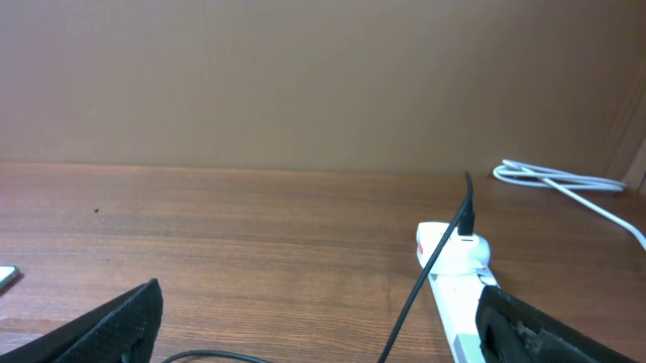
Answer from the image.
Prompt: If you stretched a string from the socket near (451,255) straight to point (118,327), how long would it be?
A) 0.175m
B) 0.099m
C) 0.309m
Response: C

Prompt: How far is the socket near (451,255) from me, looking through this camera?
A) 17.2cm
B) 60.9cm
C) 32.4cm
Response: C

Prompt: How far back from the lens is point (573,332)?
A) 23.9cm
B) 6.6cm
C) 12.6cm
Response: B

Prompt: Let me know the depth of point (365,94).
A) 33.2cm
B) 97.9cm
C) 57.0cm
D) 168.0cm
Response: C

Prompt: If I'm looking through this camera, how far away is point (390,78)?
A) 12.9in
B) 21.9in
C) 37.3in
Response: B

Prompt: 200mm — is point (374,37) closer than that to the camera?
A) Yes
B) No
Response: B

